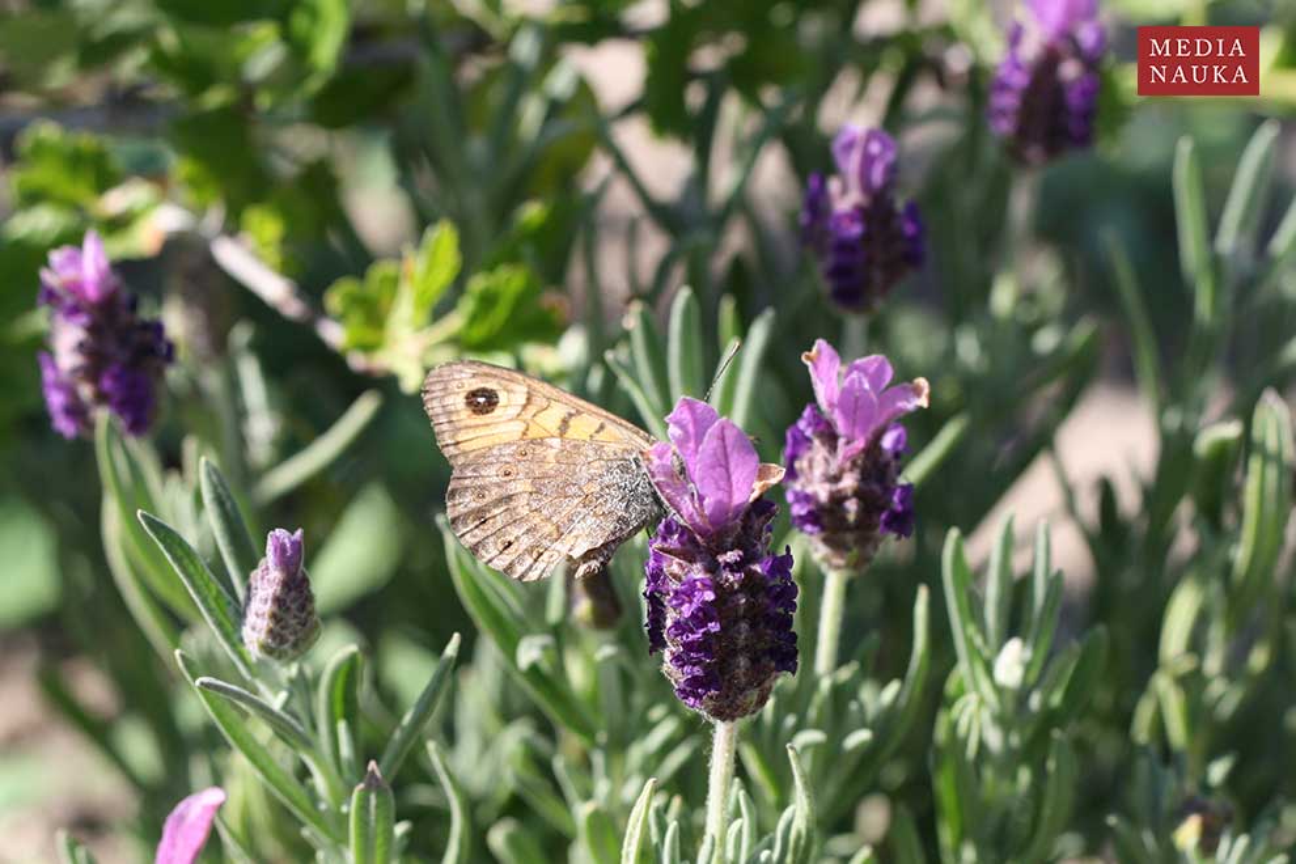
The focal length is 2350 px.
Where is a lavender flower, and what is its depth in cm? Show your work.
Pixel: (718, 567)
Edges: (699, 402), (733, 719)
Apparent span = √((733 - 699)² + (719 - 402)²) = 319 px
Actual span ≈ 3.7 cm
Depth = focal length × actual span / apparent span = 2350 × 3.7 / 319 = 27.3 cm
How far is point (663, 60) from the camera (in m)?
0.400
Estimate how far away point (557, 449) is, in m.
0.298
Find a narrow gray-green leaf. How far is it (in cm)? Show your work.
Pixel: (1194, 232)
Edges: (1182, 138), (1206, 324)
Apparent span = √((1206 - 1182)² + (324 - 138)²) = 188 px
Actual span ≈ 3.0 cm
Depth = focal length × actual span / apparent span = 2350 × 3.0 / 188 = 37.5 cm
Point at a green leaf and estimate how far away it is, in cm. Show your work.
Pixel: (513, 636)
Edges: (437, 519), (587, 741)
Apparent span = √((587 - 437)² + (741 - 519)²) = 268 px
Actual span ≈ 3.7 cm
Depth = focal length × actual span / apparent span = 2350 × 3.7 / 268 = 32.4 cm
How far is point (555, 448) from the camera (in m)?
0.298
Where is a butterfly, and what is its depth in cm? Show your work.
Pixel: (536, 470)
Edges: (423, 384), (625, 541)
Apparent span = √((625 - 423)² + (541 - 384)²) = 256 px
Actual span ≈ 3.2 cm
Depth = focal length × actual span / apparent span = 2350 × 3.2 / 256 = 29.4 cm
